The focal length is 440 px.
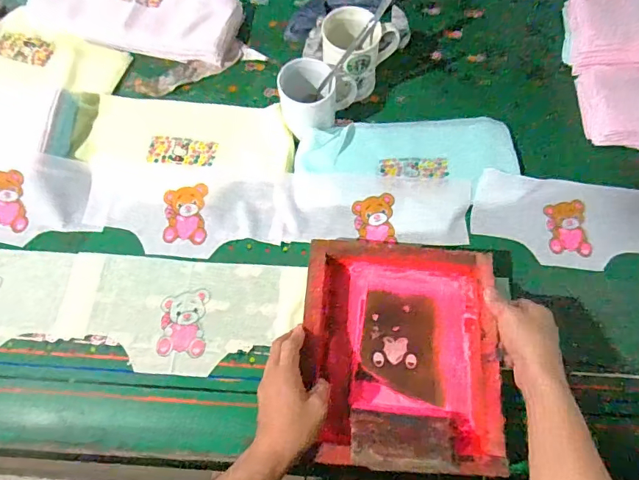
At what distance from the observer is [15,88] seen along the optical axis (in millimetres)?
685

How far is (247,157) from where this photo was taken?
65.8 cm

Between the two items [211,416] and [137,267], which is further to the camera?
[137,267]

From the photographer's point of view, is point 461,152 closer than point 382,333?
No

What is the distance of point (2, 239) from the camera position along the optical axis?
63.0cm

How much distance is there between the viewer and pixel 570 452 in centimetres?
39.4

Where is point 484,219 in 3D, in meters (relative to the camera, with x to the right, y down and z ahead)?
(0.240, -0.030, 0.626)

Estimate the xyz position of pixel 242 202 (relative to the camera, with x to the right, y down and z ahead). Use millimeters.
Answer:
(-110, -53, 639)

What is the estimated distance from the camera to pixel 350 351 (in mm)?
567

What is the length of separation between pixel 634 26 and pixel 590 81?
10.1 centimetres

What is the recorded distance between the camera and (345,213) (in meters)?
0.633

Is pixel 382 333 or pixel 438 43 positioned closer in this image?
pixel 382 333

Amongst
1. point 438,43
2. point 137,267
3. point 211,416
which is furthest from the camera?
point 438,43

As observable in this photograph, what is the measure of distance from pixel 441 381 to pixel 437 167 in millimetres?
303

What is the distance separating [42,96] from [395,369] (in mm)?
648

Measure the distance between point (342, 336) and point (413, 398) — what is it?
0.117m

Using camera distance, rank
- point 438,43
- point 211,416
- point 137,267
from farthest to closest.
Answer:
point 438,43
point 137,267
point 211,416

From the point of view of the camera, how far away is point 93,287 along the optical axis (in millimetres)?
608

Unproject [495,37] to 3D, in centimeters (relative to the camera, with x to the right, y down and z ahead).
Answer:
(30.8, -35.4, 75.6)

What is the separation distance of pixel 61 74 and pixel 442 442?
76.4cm

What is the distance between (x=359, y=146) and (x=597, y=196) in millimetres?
356

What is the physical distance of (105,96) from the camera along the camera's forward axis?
700mm

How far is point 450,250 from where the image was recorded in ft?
1.897
